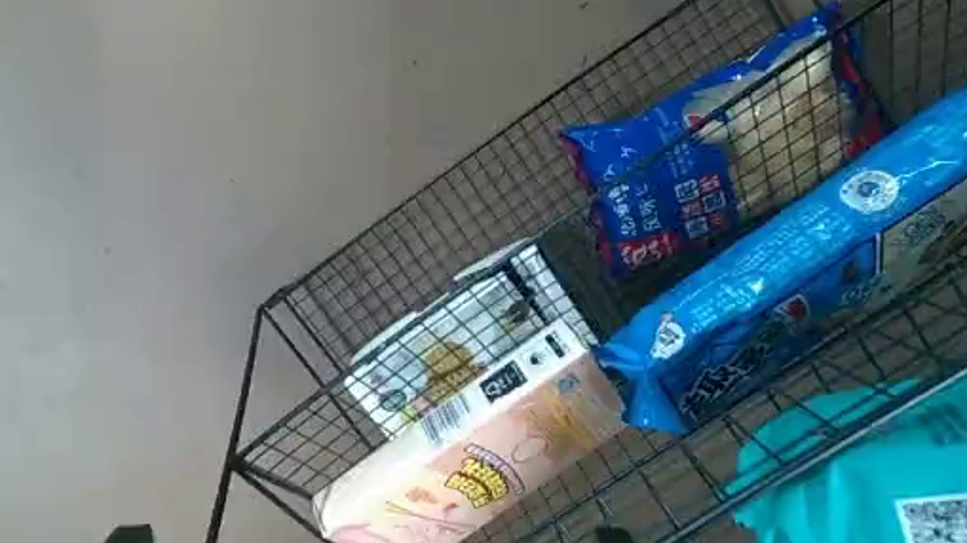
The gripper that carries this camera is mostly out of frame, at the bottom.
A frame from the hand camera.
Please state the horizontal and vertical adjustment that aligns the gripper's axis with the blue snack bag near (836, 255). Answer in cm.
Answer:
19.0 centimeters to the right / 4.5 centimeters up.
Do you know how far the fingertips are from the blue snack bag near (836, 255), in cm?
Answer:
25.8 centimeters.
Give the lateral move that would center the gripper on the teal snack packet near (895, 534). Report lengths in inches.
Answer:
3.9 inches to the right.
